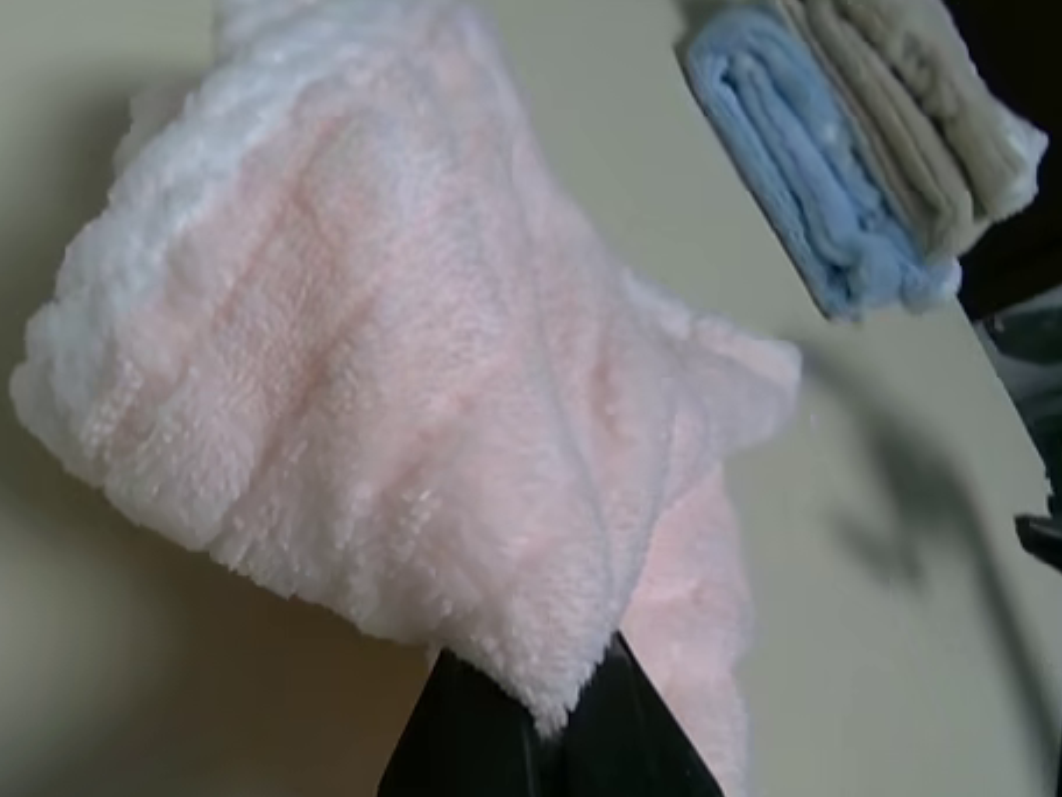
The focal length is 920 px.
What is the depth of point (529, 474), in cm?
10.4
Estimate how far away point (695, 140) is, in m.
0.396
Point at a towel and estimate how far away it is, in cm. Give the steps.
Pixel: (767, 96)
Edge pixels: (706, 26), (897, 299)
Size in pixels = sqrt((897 - 706)**2 + (299 - 26)**2) = 333 px
True size ~ 15.5 cm
Depth = focal length * true size / size in pixels = 920 * 15.5 / 333 = 42.8 cm
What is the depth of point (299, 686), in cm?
15.4
